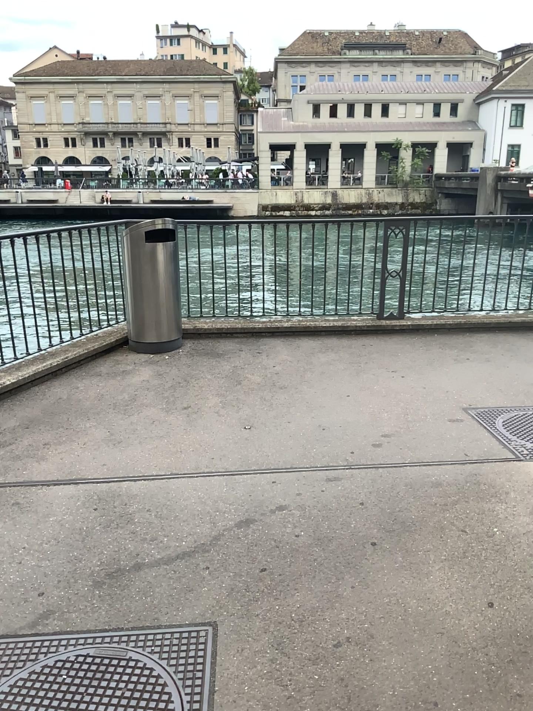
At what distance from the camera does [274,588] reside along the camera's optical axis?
2264 mm

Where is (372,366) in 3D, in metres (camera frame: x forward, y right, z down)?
(4.79, 0.87, 0.15)

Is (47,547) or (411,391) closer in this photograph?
(47,547)

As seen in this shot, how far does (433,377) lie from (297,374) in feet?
3.42

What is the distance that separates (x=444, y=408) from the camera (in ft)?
12.9

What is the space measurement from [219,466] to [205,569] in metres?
0.86

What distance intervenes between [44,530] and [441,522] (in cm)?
179

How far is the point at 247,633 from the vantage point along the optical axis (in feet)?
6.77

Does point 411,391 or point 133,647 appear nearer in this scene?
point 133,647

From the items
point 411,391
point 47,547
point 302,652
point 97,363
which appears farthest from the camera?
point 97,363

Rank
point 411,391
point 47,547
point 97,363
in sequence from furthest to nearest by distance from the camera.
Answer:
point 97,363
point 411,391
point 47,547

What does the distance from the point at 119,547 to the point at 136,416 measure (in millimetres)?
1433

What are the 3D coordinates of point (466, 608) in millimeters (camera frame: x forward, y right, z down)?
(2127, 726, 941)

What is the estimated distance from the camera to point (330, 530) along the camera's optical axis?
2.61 metres

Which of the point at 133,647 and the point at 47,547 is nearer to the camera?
the point at 133,647

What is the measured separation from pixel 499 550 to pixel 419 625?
59 centimetres

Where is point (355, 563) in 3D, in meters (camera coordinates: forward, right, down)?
(2.38, 0.36, 0.88)

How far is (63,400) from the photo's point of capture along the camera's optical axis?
13.7 feet

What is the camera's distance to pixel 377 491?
2.91 metres

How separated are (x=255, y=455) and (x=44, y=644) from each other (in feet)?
5.02

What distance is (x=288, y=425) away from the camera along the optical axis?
3.74 meters

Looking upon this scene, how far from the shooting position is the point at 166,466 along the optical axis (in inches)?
127

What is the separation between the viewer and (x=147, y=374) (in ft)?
15.4
